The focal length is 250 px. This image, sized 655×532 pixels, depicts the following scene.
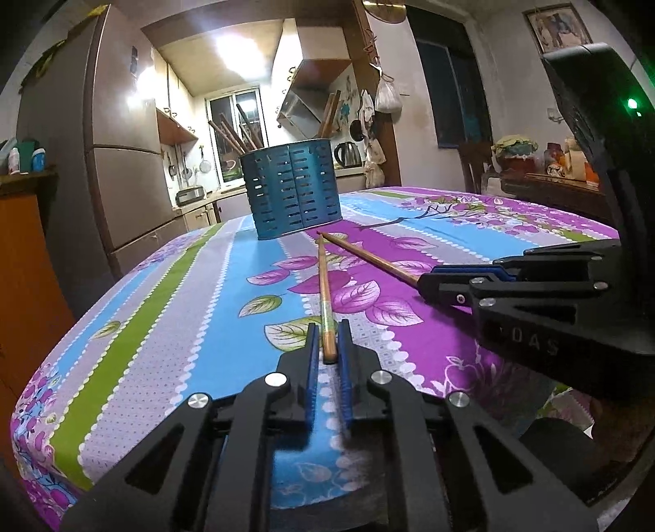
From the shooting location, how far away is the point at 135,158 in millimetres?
701

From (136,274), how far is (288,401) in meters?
0.45

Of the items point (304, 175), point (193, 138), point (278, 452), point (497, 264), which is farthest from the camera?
point (193, 138)

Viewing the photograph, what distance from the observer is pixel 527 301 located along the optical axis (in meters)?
0.07

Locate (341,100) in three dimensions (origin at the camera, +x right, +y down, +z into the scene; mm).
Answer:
(110, -1486, 1824)

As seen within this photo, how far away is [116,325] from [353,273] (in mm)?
253

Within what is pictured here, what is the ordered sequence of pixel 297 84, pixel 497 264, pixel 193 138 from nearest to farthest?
1. pixel 497 264
2. pixel 297 84
3. pixel 193 138

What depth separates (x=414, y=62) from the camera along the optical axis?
122.1 cm

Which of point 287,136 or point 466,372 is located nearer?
point 466,372

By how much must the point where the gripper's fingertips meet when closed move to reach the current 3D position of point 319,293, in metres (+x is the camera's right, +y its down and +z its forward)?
(-0.007, -0.018, 0.060)

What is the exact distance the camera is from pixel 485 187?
1552 mm

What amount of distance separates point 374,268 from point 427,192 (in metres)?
0.50

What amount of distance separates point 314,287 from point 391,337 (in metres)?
0.09

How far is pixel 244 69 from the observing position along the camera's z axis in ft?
7.32

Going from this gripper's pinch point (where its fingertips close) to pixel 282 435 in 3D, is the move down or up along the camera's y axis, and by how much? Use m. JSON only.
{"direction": "down", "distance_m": 0.029}

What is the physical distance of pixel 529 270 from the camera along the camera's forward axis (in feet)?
0.35

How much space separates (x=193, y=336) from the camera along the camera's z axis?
0.522ft

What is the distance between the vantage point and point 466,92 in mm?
1495

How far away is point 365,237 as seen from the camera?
0.30 metres

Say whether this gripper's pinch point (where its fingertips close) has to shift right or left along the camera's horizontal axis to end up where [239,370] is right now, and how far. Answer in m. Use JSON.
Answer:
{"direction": "left", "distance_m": 0.048}

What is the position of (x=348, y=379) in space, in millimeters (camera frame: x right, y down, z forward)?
(7, 38, 83)

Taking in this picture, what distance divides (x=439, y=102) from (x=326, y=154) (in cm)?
169.5

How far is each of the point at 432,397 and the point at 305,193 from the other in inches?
14.10

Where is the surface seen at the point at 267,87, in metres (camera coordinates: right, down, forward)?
(-0.873, -2.628, 2.814)

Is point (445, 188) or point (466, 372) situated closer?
point (466, 372)

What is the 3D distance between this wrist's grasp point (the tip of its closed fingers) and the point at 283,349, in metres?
0.03

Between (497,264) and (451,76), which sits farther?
(451,76)
